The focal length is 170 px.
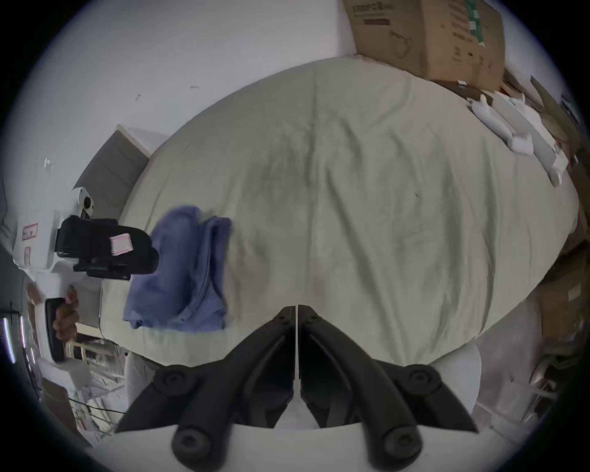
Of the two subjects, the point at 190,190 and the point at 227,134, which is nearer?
the point at 190,190

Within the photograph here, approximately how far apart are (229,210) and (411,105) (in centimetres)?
42.4

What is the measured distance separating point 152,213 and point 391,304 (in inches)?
22.93

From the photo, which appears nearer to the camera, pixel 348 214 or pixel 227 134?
pixel 348 214

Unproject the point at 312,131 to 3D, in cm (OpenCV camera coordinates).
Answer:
(3.3, -19.3, 28.3)

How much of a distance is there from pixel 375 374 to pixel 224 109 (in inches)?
33.99

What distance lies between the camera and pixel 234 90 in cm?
72.6

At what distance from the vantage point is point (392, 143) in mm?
218

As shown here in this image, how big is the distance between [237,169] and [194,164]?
202mm

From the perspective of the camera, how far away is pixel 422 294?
13.5 centimetres

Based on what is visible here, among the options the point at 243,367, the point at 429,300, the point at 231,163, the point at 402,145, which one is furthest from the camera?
the point at 231,163

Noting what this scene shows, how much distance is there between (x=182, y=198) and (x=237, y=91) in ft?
2.58

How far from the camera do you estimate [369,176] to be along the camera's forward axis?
207mm

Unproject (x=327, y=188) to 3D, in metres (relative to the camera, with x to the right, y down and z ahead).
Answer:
(0.042, -0.062, 0.219)

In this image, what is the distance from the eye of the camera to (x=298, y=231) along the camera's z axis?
0.21 m

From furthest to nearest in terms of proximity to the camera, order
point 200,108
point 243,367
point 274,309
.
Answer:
point 200,108 → point 274,309 → point 243,367

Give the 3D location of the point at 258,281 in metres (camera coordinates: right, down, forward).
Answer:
(-0.043, 0.053, 0.199)

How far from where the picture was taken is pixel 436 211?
0.16m

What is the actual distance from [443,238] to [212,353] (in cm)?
31.7

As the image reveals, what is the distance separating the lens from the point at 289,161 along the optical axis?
266 mm

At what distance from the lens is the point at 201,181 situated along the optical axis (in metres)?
0.34

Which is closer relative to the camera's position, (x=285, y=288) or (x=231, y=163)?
(x=285, y=288)

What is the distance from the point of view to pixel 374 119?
254mm
